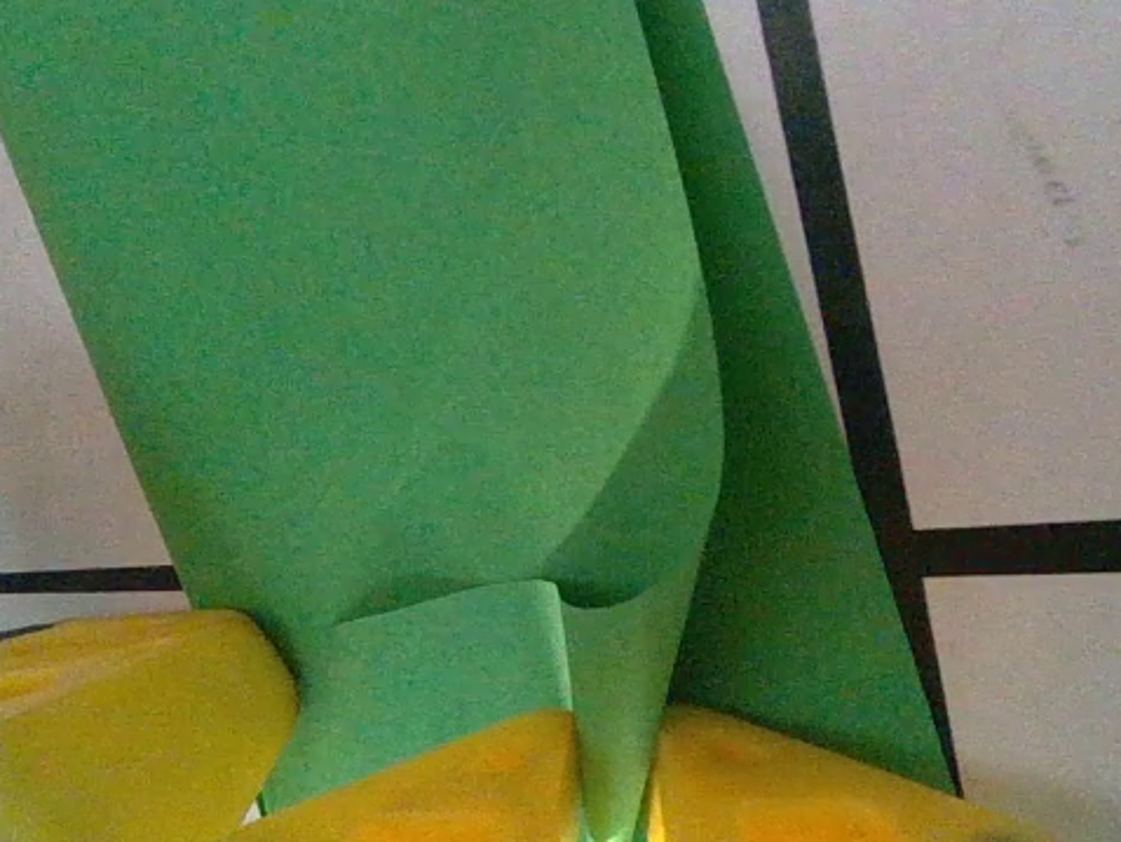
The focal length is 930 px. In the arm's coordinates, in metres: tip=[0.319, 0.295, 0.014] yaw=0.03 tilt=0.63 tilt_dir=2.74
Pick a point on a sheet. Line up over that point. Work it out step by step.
Sheet: at (362, 242)
Going straight down, the gripper lands at: (613, 757)
Offset right in the image ≈ -0.028 m
Offset up in the image ≈ 0.051 m
Image right, in the arm's axes = (cos(yaw), sin(yaw)) = (cos(0.03), sin(0.03)) = (1.000, 0.030)
Image up, in the arm's axes = (-sin(yaw), cos(yaw)) = (-0.030, 1.000)
Move = offset right × image right + offset up × image up = -0.028 × (1.000, 0.030) + 0.051 × (-0.030, 1.000) = (-0.030, 0.050) m
Goal = tip + move = (0.319, 0.295) + (-0.030, 0.050) = (0.289, 0.345) m
Length of the move = √((-0.030)² + 0.050²) = 0.058 m
Lined up already (within 0.02 m)? 0.058 ≥ 0.02, so no
